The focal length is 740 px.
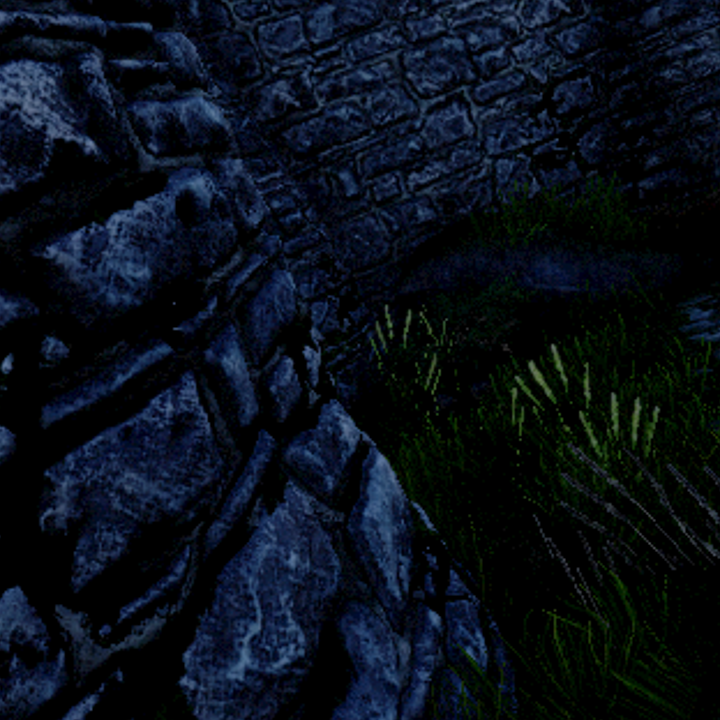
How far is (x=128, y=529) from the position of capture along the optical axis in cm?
239

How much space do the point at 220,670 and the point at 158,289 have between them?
1298mm

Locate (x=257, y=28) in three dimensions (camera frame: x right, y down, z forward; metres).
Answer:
(-1.51, -4.77, 10.07)

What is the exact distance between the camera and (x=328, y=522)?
353 centimetres

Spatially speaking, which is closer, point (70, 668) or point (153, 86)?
point (70, 668)

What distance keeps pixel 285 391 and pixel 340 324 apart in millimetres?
5728

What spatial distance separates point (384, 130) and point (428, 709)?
9.08 meters

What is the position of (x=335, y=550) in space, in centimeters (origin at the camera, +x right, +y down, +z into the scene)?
(-14, 88, 359)

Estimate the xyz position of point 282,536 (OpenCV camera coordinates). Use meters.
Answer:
(-0.33, 0.69, 3.01)

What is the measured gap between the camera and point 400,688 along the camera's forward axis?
11.0 ft

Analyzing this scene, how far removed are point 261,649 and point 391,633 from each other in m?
1.02

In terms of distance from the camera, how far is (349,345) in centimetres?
935

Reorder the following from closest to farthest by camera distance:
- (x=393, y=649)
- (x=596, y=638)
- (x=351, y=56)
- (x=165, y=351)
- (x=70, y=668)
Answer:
(x=70, y=668)
(x=165, y=351)
(x=393, y=649)
(x=596, y=638)
(x=351, y=56)

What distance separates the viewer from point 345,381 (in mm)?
9189

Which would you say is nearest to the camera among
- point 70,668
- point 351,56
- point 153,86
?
point 70,668

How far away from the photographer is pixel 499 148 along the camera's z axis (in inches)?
462

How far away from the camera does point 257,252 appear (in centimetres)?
386

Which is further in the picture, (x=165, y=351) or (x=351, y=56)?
(x=351, y=56)

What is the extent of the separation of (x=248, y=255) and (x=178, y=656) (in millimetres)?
1940

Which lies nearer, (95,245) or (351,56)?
(95,245)

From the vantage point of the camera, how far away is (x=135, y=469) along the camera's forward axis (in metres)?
2.41

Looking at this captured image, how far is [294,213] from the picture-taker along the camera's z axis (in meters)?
9.27

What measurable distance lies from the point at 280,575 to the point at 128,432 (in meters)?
0.85
